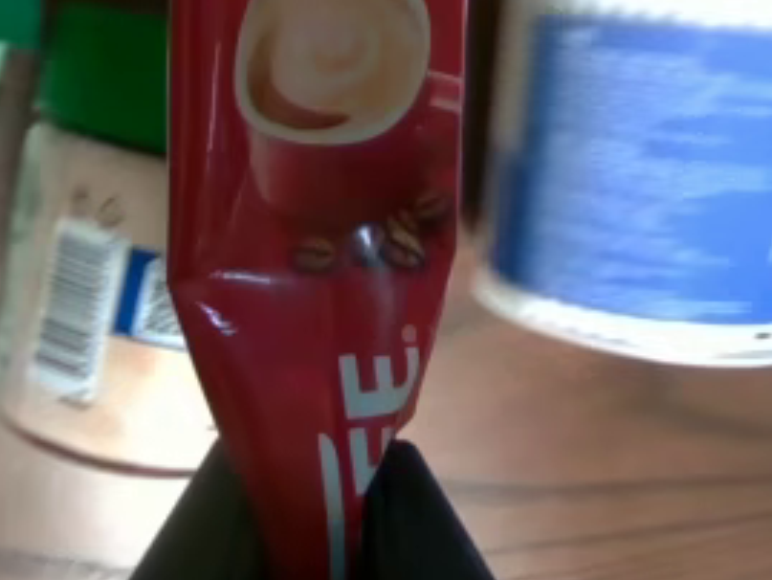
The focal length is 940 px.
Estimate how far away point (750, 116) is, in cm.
17.6
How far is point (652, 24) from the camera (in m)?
0.177
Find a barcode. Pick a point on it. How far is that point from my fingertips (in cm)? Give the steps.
Where the fingertips would meet: pixel (312, 494), depth: about 9.5 cm
Barcode: pixel (90, 251), depth: about 16.7 cm
Ahead = object depth - fingertip depth = 16.7 - 9.5 = 7.2 cm
Right of the fingertips: about -4.1 cm
Down from the fingertips: about -1.8 cm
Straight-line distance = sqrt(ahead^2 + right^2 + down^2) = sqrt(7.2^2 + (-4.1)^2 + (-1.8)^2) = 8.5 cm
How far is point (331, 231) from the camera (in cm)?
7.6
